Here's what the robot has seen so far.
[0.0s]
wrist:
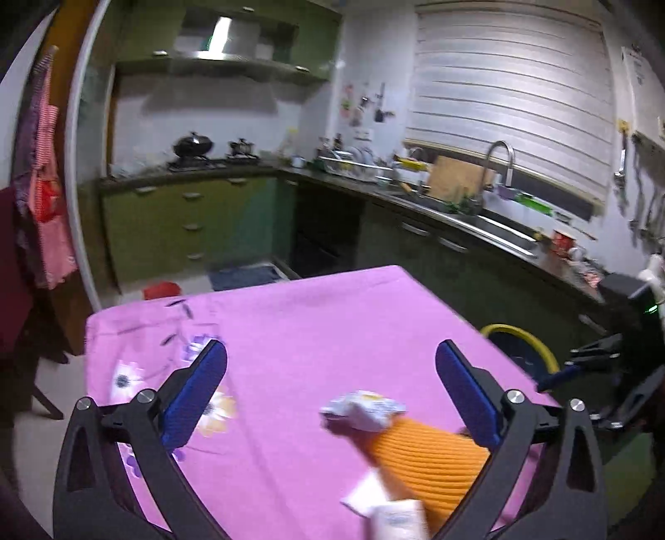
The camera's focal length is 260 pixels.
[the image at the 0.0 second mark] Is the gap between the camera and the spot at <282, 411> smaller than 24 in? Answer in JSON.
{"answer": true}

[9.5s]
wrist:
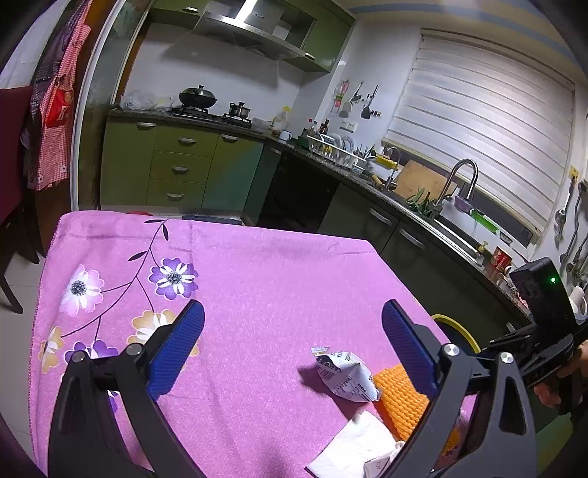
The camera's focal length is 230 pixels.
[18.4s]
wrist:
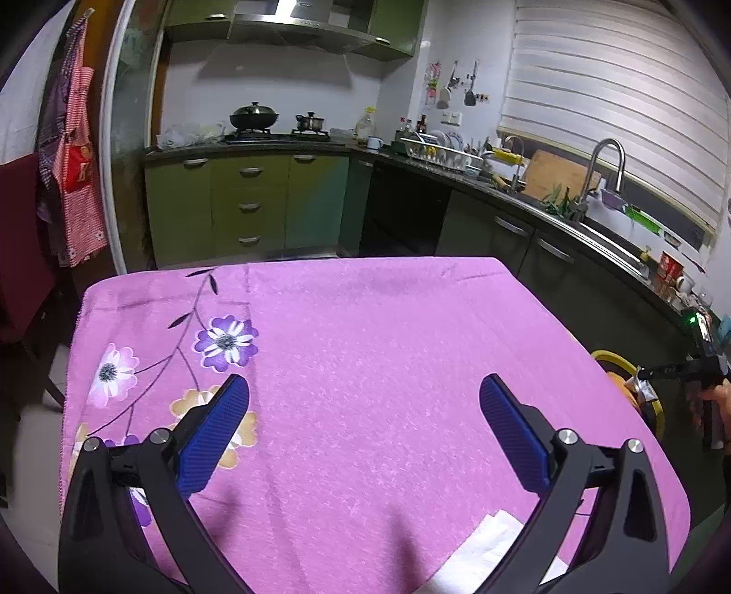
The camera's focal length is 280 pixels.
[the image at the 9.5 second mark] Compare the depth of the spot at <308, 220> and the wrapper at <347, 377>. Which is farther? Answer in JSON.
{"answer": "spot at <308, 220>"}

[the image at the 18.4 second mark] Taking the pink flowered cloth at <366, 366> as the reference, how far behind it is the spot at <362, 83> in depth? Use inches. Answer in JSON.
{"answer_in": 61.5}

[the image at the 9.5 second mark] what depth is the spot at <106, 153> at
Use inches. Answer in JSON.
{"answer_in": 41.7}

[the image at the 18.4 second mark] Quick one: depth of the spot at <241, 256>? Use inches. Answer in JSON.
{"answer_in": 64.9}

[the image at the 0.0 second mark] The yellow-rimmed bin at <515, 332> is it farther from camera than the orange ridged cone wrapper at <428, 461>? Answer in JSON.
{"answer": true}

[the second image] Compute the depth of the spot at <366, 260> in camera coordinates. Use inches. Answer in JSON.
{"answer_in": 18.2}

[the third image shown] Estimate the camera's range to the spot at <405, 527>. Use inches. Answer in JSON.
{"answer_in": 5.2}

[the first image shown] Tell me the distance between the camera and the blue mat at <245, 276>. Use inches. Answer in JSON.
{"answer_in": 72.7}

